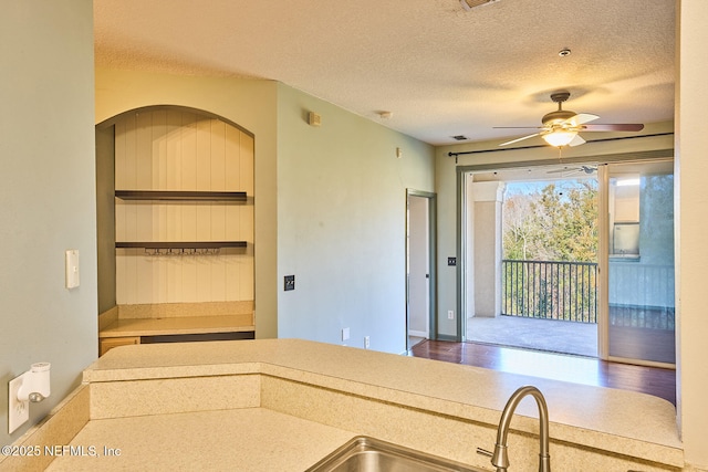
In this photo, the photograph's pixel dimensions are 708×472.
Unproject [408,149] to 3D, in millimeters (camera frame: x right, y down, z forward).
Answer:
(657, -1035, 5230)

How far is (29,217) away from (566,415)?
4.63 feet

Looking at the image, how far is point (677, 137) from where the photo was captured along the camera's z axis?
36.1 inches

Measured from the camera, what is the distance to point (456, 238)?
5766mm

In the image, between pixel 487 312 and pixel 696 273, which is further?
pixel 487 312

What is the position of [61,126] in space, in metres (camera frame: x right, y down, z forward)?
(-0.86, -0.32, 1.29)

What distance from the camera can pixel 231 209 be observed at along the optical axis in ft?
11.5

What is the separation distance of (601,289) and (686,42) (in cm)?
476

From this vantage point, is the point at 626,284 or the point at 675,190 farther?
the point at 626,284

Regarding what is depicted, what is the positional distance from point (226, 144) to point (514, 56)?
2.21 metres

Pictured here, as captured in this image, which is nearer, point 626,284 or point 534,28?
point 534,28

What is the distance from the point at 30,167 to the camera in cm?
110

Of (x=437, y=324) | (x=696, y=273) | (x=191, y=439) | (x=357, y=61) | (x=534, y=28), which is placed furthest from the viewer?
(x=437, y=324)

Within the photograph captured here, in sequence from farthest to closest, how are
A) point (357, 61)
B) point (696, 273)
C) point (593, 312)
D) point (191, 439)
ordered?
point (593, 312)
point (357, 61)
point (191, 439)
point (696, 273)

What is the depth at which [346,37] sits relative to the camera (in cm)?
251

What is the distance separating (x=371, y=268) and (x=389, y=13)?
2654mm

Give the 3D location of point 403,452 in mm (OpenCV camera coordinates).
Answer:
(135, 594, 1195)

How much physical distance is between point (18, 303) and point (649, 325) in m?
5.52

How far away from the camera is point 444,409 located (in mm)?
1157

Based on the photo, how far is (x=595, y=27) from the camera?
2383mm

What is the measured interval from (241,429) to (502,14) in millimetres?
2241

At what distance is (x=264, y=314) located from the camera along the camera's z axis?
319cm

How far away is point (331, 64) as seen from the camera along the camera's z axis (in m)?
2.93
